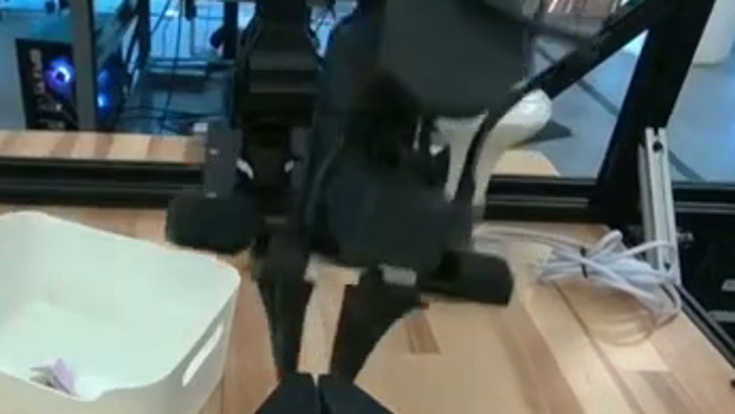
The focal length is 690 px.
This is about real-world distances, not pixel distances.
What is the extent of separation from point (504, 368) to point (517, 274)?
141 mm

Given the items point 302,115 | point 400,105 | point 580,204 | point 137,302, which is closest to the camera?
point 400,105

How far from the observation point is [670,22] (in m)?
0.68

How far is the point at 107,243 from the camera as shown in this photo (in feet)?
1.58

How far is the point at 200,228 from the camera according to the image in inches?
12.68

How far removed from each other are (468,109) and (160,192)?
461 mm

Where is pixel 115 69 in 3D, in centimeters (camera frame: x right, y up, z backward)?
(-90.7, 50.1, -243.5)

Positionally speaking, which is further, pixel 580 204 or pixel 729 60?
pixel 729 60

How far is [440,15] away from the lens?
0.967ft

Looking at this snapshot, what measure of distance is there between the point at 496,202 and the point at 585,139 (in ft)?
8.44

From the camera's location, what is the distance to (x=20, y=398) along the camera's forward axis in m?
0.37

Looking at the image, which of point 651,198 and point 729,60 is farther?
point 729,60

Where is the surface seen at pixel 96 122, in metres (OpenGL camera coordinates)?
(-0.790, 0.252, -1.951)

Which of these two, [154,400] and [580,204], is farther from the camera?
[580,204]

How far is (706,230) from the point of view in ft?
2.58

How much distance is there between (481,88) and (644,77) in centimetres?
46.5

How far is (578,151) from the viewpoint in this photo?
3.05m

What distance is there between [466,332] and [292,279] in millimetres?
261

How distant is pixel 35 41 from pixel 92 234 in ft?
6.92

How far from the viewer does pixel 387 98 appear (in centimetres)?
29.6

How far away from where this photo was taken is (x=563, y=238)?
717 millimetres

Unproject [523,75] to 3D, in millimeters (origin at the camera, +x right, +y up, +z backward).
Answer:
(61, 52, -300)

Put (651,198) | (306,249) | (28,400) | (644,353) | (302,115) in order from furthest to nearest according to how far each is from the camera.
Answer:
1. (651,198)
2. (302,115)
3. (644,353)
4. (28,400)
5. (306,249)
